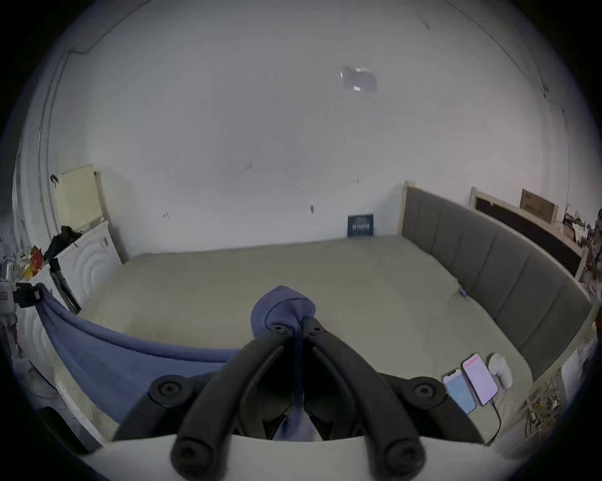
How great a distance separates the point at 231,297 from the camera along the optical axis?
25.77 inches

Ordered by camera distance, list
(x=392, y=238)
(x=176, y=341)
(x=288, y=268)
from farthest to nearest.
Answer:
(x=392, y=238)
(x=288, y=268)
(x=176, y=341)

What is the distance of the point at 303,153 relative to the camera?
3.007 ft

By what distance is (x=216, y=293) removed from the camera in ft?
2.220

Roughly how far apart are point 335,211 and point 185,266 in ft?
3.155

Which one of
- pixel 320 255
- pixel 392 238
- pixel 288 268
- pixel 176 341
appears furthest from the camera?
pixel 392 238

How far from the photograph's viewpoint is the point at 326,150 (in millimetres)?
916

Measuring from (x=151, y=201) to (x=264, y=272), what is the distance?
0.975m

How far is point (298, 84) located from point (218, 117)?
48.9 centimetres

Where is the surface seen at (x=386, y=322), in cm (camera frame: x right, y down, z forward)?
(27.1, 25.9, 48.9)

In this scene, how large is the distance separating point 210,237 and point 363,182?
1039 mm

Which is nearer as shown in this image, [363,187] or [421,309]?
[421,309]

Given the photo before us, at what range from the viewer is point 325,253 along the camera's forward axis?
3.037ft

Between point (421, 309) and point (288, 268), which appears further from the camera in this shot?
point (288, 268)

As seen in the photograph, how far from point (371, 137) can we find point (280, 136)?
1.740ft

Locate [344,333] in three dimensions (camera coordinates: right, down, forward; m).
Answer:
(0.131, 0.277, 0.478)

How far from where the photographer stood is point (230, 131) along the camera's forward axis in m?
0.826

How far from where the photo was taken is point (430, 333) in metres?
0.407

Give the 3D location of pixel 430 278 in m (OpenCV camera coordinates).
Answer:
(0.536, 0.158, 0.603)

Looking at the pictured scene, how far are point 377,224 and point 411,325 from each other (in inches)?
31.04

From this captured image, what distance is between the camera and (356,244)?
3.276ft

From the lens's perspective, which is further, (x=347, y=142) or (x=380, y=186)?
(x=380, y=186)

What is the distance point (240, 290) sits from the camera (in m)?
0.696
